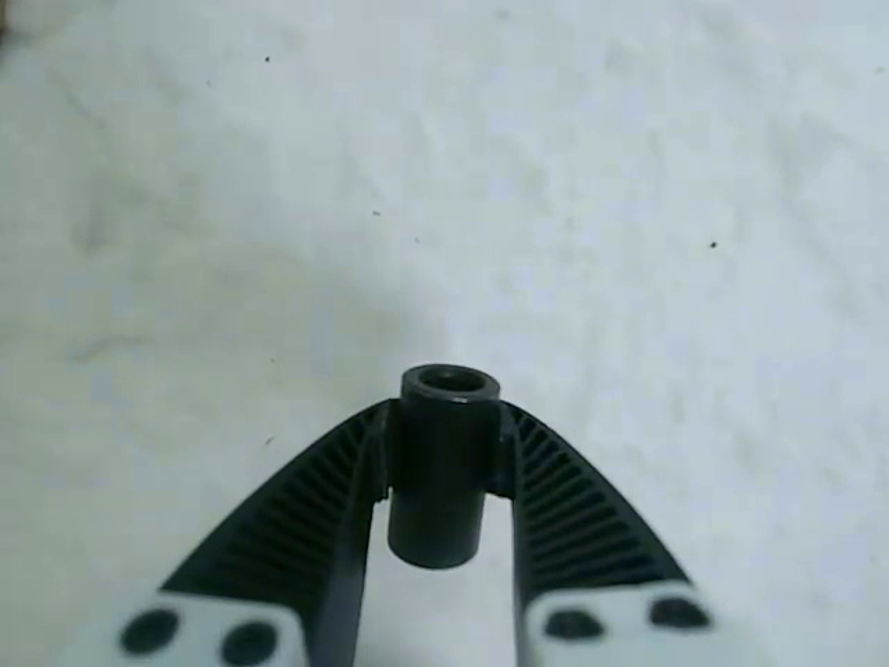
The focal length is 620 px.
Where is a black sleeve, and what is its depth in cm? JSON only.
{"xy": [442, 466], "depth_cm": 11.7}
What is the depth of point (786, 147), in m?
0.136
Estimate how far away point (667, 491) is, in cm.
15.7
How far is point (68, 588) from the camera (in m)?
0.168
